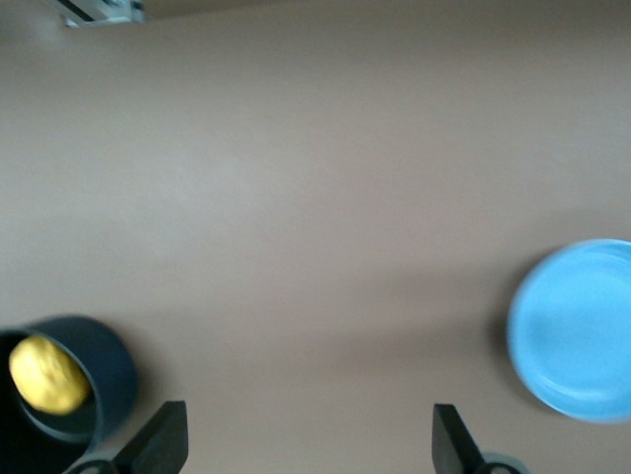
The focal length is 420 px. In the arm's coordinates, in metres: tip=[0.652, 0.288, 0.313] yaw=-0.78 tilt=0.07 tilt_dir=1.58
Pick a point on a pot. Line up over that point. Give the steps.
Pot: at (108, 363)
Spot straight below the gripper: (344, 295)
Error right in the image ~ -0.255 m
Error up in the image ~ -0.067 m
Image right, in the arm's axes = (cos(yaw), sin(yaw)) = (cos(-0.78), sin(-0.78)) = (0.711, -0.703)
Image up, in the arm's axes = (-sin(yaw), cos(yaw)) = (0.703, 0.711)
Move = error right * image right + error up * image up = -0.255 * (0.711, -0.703) + (-0.067) * (0.703, 0.711) = (-0.228, 0.132) m
Goal = tip + move = (0.652, 0.288) + (-0.228, 0.132) = (0.424, 0.420) m
Distance to move = sqrt((-0.228)**2 + 0.132**2) = 0.263 m
Lined up before the move (within 0.02 m)? 0.263 >= 0.02, so no
